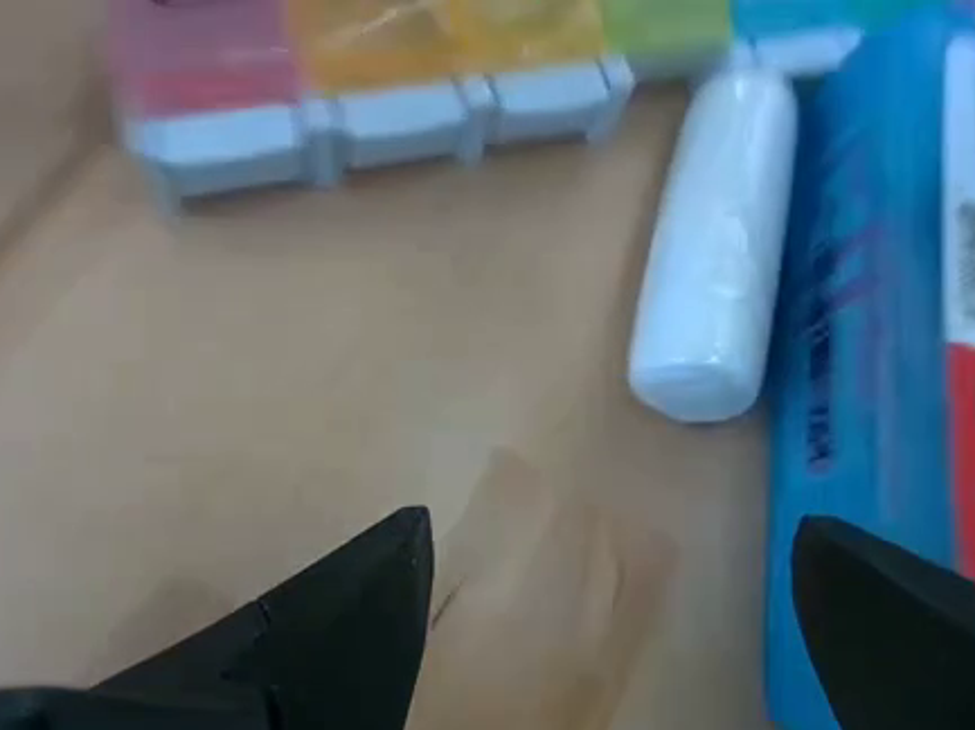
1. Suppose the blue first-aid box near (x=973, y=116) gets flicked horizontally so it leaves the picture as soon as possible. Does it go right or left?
right
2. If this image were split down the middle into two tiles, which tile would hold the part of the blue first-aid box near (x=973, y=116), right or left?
right
